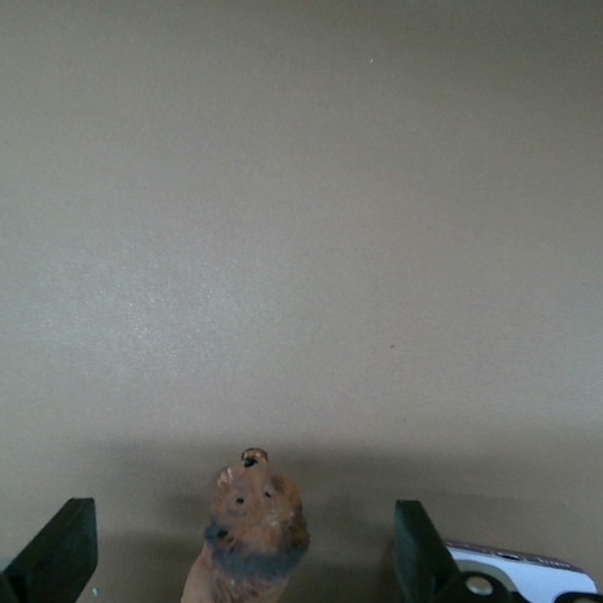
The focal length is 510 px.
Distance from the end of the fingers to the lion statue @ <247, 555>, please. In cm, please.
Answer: 1.4 cm
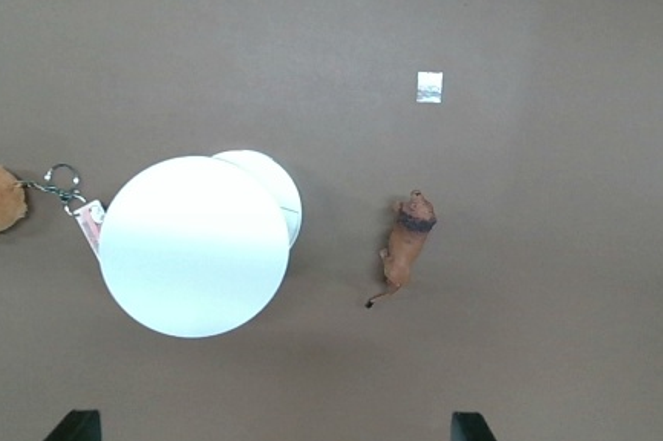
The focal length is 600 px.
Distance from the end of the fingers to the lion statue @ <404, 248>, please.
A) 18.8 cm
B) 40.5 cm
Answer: B)
